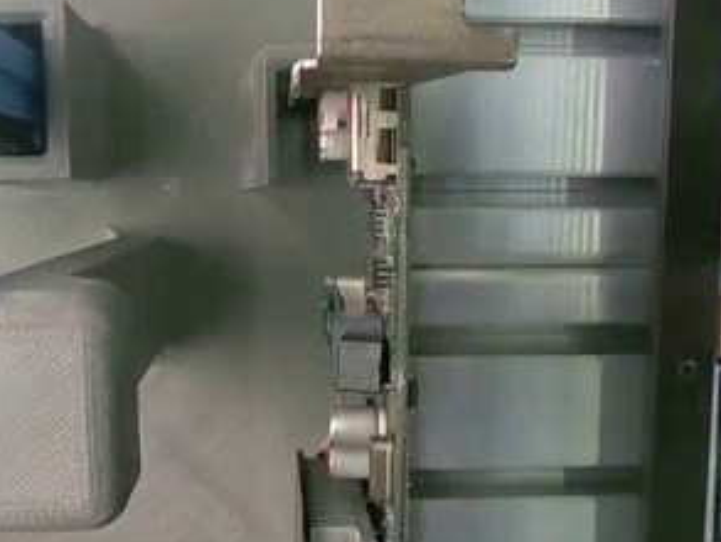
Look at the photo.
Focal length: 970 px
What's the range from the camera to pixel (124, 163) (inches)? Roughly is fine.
10 in

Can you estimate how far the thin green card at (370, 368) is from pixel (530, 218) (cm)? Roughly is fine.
13 cm

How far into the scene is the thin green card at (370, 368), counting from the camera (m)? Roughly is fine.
0.14 m

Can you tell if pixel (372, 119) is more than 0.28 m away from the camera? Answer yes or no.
no

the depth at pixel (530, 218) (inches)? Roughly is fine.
10 in

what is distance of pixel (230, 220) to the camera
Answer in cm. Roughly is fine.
25 cm

